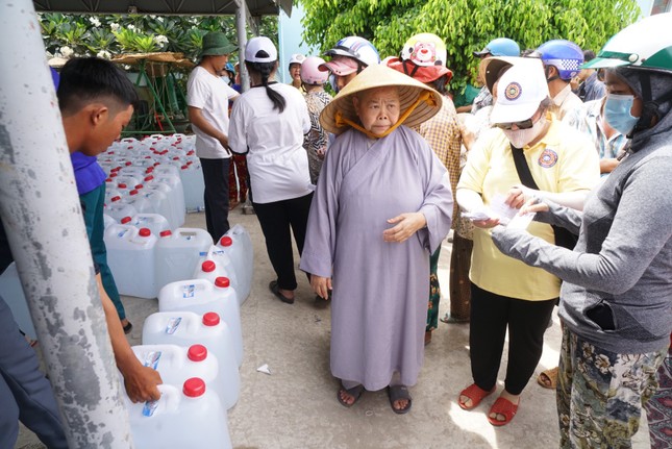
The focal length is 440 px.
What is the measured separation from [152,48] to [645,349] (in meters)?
15.0

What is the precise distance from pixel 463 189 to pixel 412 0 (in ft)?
23.3

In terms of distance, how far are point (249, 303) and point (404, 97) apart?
1.88 meters

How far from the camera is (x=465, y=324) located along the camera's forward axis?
2.97 metres

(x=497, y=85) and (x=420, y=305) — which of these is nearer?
(x=497, y=85)

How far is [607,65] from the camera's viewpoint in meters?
1.17

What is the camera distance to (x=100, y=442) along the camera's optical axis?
955mm

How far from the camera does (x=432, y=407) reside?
227cm

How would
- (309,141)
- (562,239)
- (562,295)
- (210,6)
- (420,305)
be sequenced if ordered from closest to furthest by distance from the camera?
(562,295)
(562,239)
(420,305)
(309,141)
(210,6)

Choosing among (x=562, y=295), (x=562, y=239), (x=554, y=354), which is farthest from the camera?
(x=554, y=354)

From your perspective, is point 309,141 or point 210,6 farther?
point 210,6

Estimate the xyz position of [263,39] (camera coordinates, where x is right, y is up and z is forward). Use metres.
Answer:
(-0.50, 1.27, 3.04)

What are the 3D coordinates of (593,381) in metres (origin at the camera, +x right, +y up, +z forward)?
(0.81, -0.50, 1.40)

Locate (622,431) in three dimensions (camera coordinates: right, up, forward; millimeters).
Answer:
(898, -650, 1392)

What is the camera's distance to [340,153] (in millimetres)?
2021

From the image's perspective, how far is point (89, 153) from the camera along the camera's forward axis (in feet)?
4.62

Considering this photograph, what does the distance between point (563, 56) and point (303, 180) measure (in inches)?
69.3

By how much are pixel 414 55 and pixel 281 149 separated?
105 centimetres

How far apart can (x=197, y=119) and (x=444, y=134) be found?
205 cm

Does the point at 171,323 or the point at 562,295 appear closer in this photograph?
the point at 562,295

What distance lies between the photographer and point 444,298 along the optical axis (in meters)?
3.36

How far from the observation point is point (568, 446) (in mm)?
1704

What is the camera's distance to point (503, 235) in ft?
4.76
